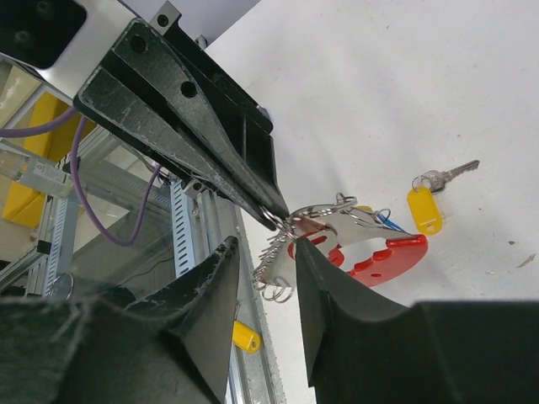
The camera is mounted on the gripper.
Q: Which is nearer the gripper: the yellow-tagged key at 246,338, or the yellow tag at 425,214?
(1) the yellow-tagged key
(2) the yellow tag
A: 2
